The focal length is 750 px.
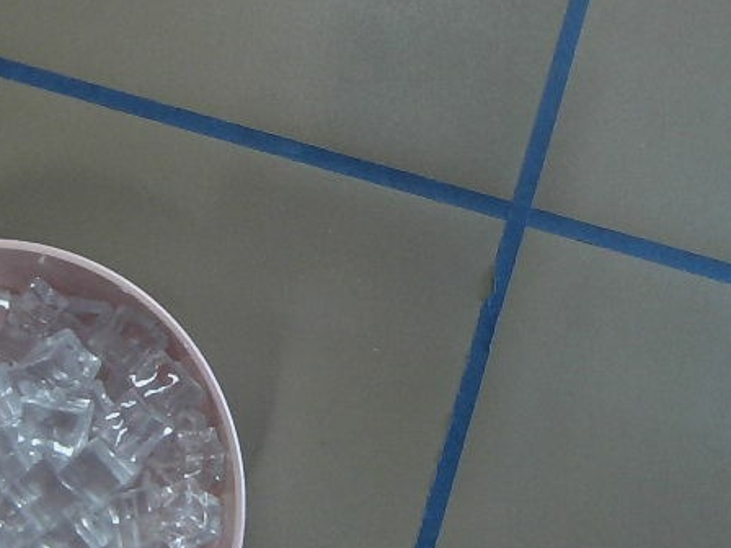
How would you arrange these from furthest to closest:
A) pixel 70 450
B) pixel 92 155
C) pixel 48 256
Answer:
pixel 92 155 → pixel 70 450 → pixel 48 256

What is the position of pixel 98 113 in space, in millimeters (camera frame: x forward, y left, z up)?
(379, 137, 83)

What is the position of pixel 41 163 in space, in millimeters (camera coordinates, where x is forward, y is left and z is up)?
(376, 166, 57)

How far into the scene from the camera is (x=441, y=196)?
0.388 metres

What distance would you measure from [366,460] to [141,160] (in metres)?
0.191

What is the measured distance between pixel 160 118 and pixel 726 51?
0.293 m

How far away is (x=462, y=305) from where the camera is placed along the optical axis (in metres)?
0.386

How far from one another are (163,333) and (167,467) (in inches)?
2.29

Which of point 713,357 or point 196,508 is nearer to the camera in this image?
point 196,508

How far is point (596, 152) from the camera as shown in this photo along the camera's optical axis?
394 mm

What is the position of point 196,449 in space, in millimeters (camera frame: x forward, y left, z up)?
(324, 73, -76)

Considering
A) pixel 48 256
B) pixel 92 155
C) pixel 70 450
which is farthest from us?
pixel 92 155

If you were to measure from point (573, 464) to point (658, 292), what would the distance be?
0.096 meters

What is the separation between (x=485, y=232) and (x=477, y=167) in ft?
0.110

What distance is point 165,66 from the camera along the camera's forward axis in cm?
38.3

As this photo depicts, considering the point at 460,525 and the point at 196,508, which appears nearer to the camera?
the point at 196,508

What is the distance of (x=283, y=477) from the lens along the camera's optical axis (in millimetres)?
376

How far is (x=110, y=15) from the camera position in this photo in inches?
15.06

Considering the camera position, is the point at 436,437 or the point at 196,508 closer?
the point at 196,508

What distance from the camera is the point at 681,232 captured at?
395mm

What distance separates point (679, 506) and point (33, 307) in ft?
1.067

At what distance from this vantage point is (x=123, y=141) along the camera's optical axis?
1.245ft

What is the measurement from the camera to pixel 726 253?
396mm
